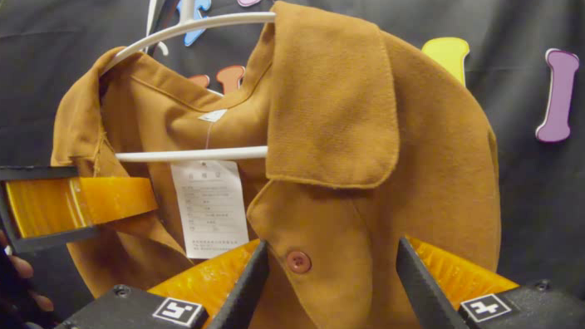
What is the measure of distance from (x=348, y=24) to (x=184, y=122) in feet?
0.47

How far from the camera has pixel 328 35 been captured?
11.9 cm

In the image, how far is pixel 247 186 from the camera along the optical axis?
0.627ft

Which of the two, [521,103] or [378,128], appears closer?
[378,128]

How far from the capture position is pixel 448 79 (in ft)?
0.39

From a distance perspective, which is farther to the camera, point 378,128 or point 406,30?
point 406,30

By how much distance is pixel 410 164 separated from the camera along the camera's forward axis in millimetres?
134

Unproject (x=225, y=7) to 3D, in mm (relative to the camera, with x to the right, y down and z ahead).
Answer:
(-263, -621, 787)

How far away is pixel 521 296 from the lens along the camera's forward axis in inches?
2.25

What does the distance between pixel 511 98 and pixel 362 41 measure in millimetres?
659

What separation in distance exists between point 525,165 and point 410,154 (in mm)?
684

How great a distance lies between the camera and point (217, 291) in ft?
0.32

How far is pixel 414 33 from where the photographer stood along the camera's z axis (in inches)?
23.17

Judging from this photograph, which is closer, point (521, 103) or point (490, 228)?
point (490, 228)

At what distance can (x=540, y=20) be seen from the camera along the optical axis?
38.6 cm

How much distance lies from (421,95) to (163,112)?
0.18 meters

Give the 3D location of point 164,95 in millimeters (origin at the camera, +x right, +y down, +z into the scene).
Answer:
(-107, -60, 194)

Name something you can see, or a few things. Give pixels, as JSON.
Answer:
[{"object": "button", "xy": [297, 261]}]
